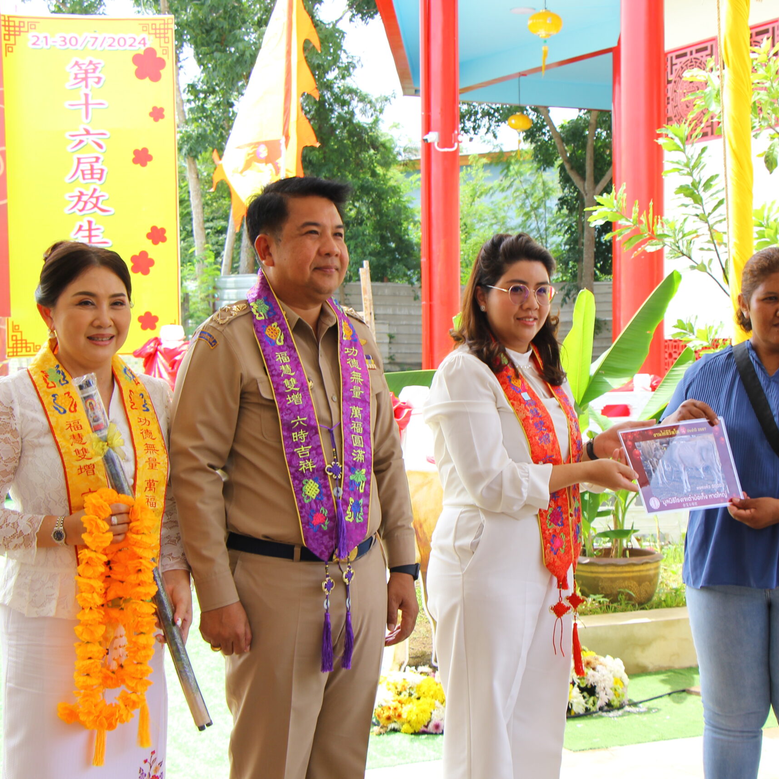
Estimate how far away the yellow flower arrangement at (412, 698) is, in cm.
360.5
